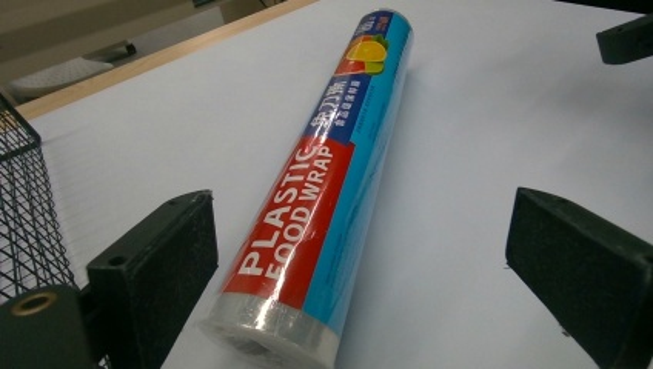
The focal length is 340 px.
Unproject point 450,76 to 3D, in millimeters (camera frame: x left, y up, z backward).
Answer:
(-120, 105, -323)

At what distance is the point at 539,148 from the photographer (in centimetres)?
24.4

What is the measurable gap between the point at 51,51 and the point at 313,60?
1.26m

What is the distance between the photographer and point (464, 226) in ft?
0.67

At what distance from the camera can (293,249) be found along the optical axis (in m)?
0.14

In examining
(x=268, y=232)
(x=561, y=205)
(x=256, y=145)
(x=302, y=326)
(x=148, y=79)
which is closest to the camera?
(x=561, y=205)

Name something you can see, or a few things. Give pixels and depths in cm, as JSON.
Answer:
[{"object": "roll", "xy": [324, 191], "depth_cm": 16.4}]

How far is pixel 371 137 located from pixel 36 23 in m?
1.39

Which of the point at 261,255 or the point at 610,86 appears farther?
the point at 610,86

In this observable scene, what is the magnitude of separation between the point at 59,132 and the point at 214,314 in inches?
12.27

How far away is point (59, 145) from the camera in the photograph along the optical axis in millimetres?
306

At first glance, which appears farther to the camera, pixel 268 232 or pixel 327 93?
pixel 327 93

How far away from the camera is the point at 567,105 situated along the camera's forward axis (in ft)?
0.90

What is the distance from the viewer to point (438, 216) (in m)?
0.21

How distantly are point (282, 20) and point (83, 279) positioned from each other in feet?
1.28

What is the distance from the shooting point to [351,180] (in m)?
0.17

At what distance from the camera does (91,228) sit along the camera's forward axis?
0.761ft

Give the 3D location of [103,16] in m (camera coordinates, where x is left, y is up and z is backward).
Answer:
(0.768, 0.582, -1.142)
